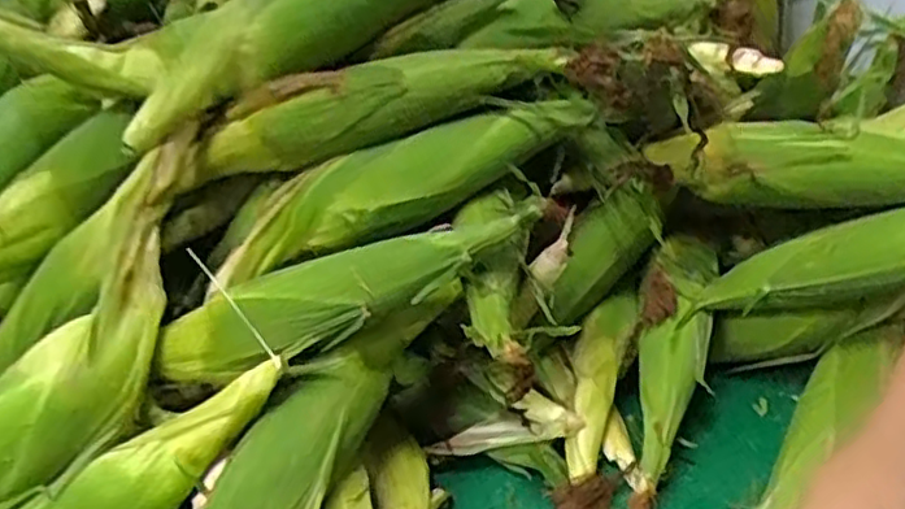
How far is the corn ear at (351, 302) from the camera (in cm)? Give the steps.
Endpoints: (158, 346), (541, 214)
True size ≈ 28.7 cm
Size in the image = √((541 - 158)² + (346 - 214)²) = 405 px
Focal length ≈ 810 px
Depth = focal length × true size / size in the image = 810 × 28.7 / 405 = 57.4 cm
